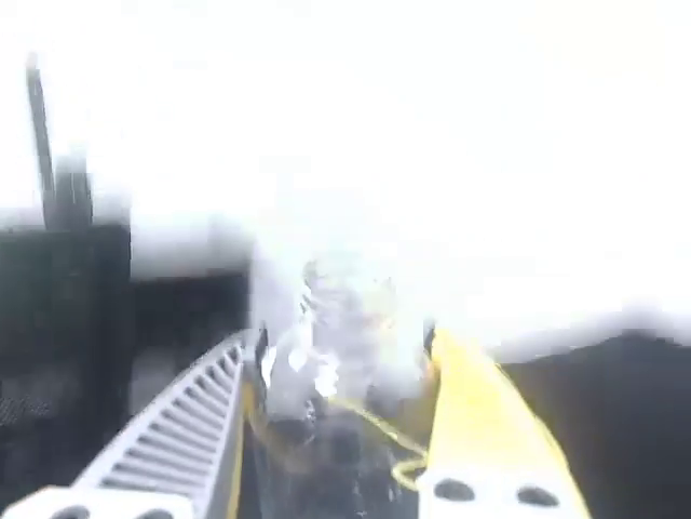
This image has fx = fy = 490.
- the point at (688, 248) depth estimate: 22 in
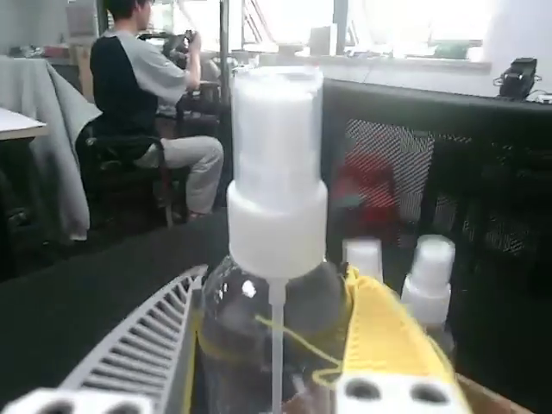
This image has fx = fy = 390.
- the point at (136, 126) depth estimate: 70 in
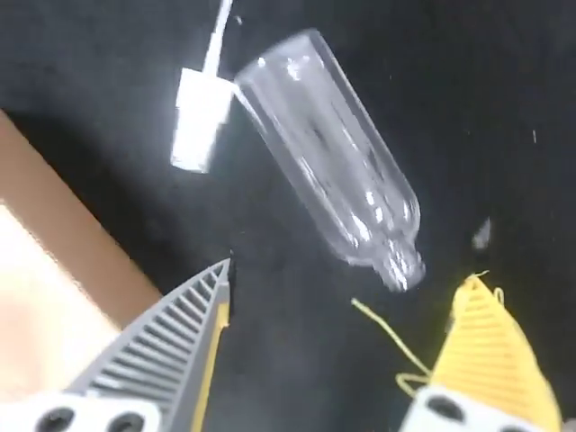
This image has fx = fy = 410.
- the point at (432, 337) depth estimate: 8 in
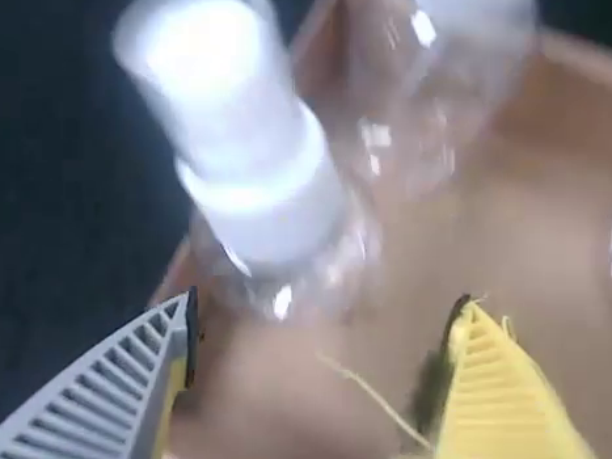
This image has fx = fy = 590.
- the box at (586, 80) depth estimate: 7 in
